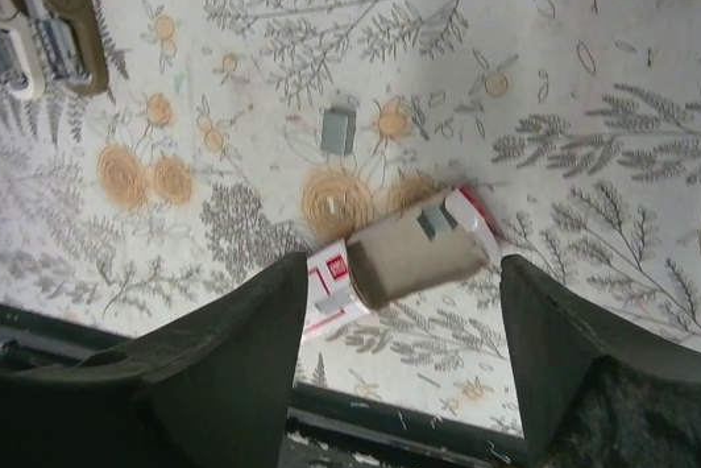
(1) How far away does the staples at column 401, row 257 sit from the point where this was shot? Reply in plain English.
Solution: Seen from the camera, the staples at column 401, row 257 lie at a depth of 0.24 m.
(2) Give me the depth of the short grey staple strip at column 337, row 129. Reply in plain English.
Solution: The image puts the short grey staple strip at column 337, row 129 at a depth of 0.24 m.
(3) What's the length of the vector from the staples at column 401, row 257 to the short grey staple strip at column 337, row 129? Reply in plain English.
Solution: The short grey staple strip at column 337, row 129 lies at a distance from the staples at column 401, row 257 of about 0.07 m.
(4) 0.03 m: is the short grey staple strip at column 337, row 129 wider than that?
Solution: no
